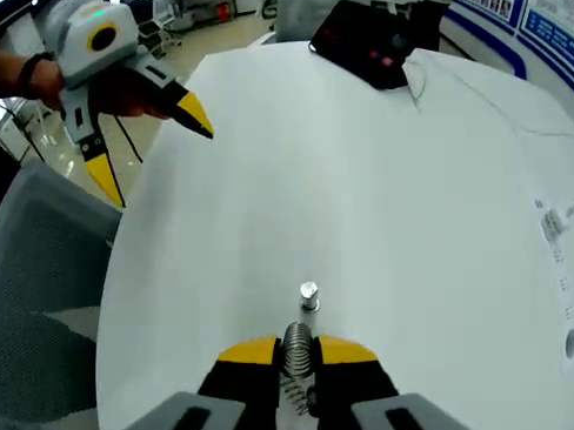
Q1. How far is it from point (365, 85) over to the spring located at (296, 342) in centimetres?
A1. Around 40.4 centimeters

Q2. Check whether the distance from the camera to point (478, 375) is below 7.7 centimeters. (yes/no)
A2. No

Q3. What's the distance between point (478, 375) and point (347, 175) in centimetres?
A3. Around 25.8 centimeters

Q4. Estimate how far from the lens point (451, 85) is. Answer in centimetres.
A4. Around 36.6 centimeters

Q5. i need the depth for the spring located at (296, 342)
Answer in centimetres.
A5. Around 10.7 centimeters

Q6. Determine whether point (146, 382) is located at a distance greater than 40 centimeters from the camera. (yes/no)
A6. No

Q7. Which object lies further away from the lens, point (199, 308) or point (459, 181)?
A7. Point (459, 181)

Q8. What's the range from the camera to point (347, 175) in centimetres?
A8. Around 26.9 centimeters

